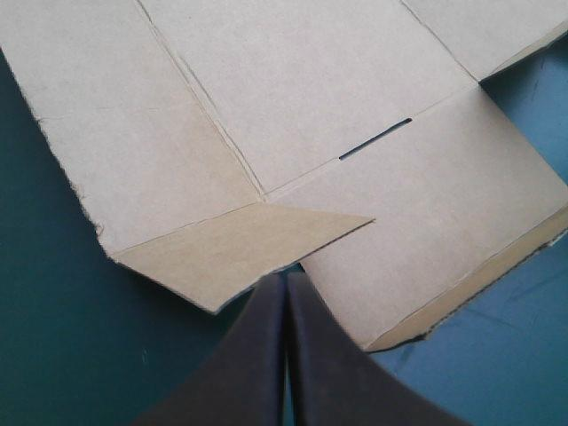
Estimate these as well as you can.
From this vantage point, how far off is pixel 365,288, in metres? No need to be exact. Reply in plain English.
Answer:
In camera coordinates, pixel 365,288 has a depth of 0.25 metres.
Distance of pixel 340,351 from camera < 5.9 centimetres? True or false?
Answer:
false
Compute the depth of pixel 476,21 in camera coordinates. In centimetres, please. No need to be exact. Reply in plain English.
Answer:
From where the picture was taken, pixel 476,21 is about 32 centimetres away.
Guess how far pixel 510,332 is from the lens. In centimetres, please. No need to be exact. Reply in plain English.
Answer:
Pixel 510,332 is at a depth of 25 centimetres.
